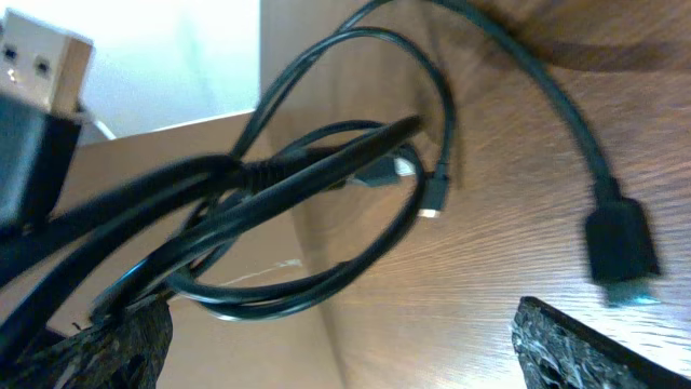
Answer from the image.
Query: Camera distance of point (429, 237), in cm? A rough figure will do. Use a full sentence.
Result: Measured from the camera, point (429, 237) is 25 centimeters away.
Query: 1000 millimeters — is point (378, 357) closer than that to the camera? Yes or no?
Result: Yes.
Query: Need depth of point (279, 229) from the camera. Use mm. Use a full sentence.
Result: Point (279, 229) is at a depth of 855 millimeters.
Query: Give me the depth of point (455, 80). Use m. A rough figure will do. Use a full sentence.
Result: The distance between the lens and point (455, 80) is 0.19 meters.
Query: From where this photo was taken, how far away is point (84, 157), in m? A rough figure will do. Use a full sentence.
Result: In this image, the depth of point (84, 157) is roughly 0.81 meters.
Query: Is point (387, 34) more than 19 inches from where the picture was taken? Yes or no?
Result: No.
